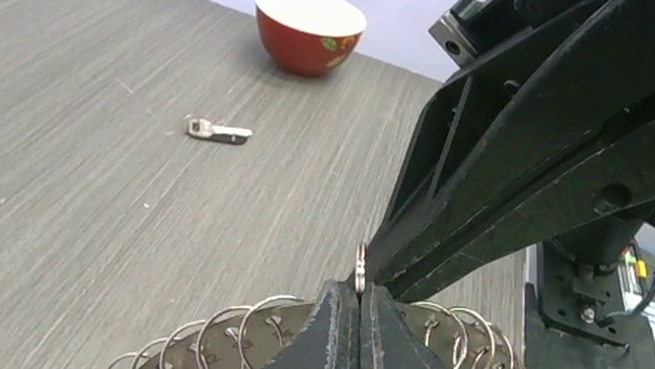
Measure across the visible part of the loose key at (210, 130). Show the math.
True size ~ 5.3 cm
Edge pixels: (186, 125), (248, 139)
Size in the image = sqrt((248 - 186)**2 + (139 - 125)**2) = 64 px
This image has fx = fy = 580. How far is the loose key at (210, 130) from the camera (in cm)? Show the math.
Distance = focal length * true size / size in the image = 580 * 5.3 / 64 = 48.0 cm
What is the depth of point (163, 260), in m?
0.38
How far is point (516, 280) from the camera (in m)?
0.46
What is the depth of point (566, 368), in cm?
40.3
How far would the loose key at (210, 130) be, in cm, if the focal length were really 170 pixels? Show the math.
Distance = focal length * true size / size in the image = 170 * 5.3 / 64 = 14.1 cm
